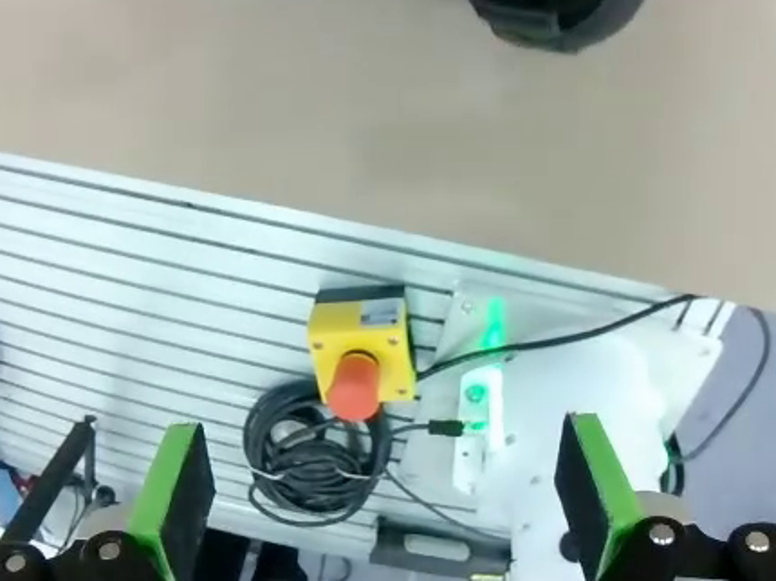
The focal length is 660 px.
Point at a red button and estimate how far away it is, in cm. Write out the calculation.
Location: (352, 396)
Opposite edges: (352, 352), (352, 421)
Size in pixels = 421 - 352 = 69 px
True size ~ 5.1 cm
Distance from the camera = focal length * true size / size in pixels = 660 * 5.1 / 69 = 48.8 cm
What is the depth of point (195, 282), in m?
0.539
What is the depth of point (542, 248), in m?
0.332
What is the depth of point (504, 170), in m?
0.311
